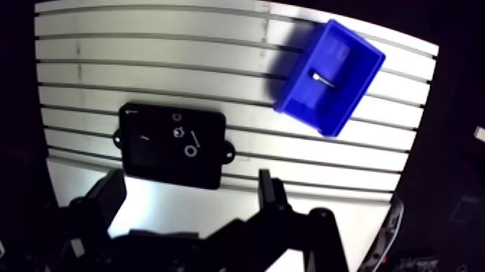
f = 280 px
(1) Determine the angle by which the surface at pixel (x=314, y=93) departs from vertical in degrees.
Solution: approx. 89°
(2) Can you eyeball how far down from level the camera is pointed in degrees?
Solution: approx. 67°
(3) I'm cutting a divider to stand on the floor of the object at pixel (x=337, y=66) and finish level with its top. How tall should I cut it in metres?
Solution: approx. 0.073 m
